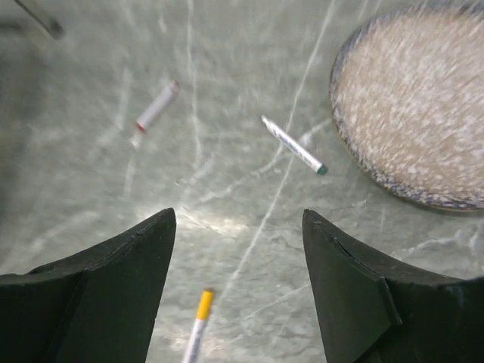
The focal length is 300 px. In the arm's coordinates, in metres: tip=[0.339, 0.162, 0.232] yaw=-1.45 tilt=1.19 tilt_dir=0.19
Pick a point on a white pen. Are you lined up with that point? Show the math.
White pen: at (290, 143)
Where the gripper would land if it went straight down: (277, 251)
Error right in the picture: about 0.021 m
Error up in the picture: about 0.130 m
Picture right, in the arm's axes = (cos(yaw), sin(yaw)) = (cos(-1.45), sin(-1.45)) = (0.121, -0.993)
Picture up, in the arm's axes = (-sin(yaw), cos(yaw)) = (0.993, 0.121)
Move = error right * picture right + error up * picture up = 0.021 * (0.121, -0.993) + 0.130 * (0.993, 0.121) = (0.132, -0.005) m
New position = tip + move = (0.339, 0.162) + (0.132, -0.005) = (0.471, 0.157) m
Distance to move = sqrt(0.132^2 + (-0.005)^2) = 0.132 m
Lined up (within 0.02 m)? 0.132 >= 0.02, so no
